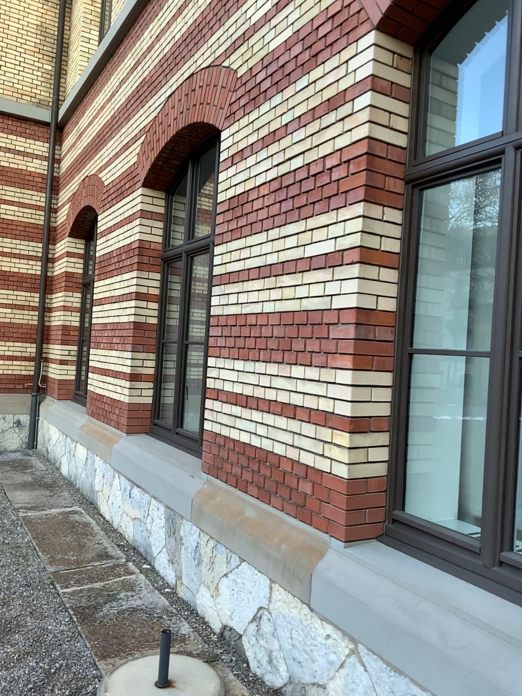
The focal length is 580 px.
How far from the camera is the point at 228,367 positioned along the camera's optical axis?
365cm

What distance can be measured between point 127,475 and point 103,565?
0.78m

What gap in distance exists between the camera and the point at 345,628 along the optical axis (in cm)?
239

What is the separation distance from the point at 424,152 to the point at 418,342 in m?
0.95

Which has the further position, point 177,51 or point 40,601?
point 177,51

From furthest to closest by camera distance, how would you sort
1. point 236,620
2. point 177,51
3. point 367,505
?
point 177,51 → point 236,620 → point 367,505

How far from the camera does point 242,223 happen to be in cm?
361

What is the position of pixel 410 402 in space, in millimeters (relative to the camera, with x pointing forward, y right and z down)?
(2904, 759, 312)

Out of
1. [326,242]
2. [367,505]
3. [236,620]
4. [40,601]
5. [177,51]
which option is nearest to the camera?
[367,505]

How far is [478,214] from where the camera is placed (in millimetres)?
3098

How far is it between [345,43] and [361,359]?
1.55 m

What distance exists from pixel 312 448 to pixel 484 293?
4.14ft

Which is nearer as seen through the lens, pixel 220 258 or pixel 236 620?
pixel 236 620

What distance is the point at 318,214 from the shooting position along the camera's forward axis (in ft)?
9.53

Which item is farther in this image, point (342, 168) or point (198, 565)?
point (198, 565)

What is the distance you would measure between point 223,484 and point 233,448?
0.29 metres

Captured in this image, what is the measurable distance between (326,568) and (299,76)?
252 cm

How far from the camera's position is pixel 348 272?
270 centimetres

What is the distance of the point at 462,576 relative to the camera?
221 cm

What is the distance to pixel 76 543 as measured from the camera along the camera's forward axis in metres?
4.54

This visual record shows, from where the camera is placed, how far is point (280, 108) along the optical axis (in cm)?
329

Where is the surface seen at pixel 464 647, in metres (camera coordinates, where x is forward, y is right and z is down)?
(1.91, 0.68, 1.02)

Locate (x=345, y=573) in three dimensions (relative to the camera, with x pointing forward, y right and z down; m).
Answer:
(2.44, 0.36, 0.99)
